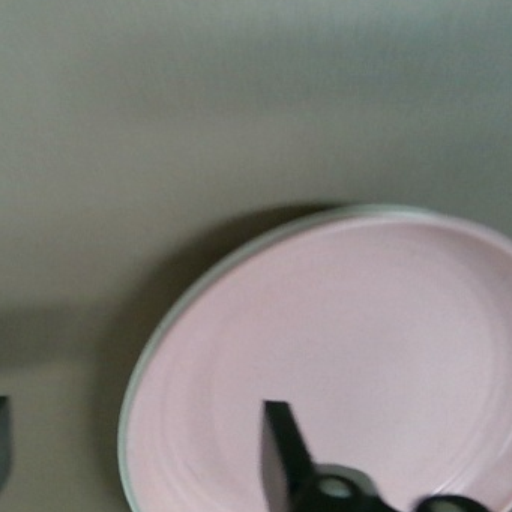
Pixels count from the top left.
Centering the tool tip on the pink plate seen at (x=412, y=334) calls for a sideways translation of 11.6 cm to the right.
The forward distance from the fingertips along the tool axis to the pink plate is 9.1 cm.
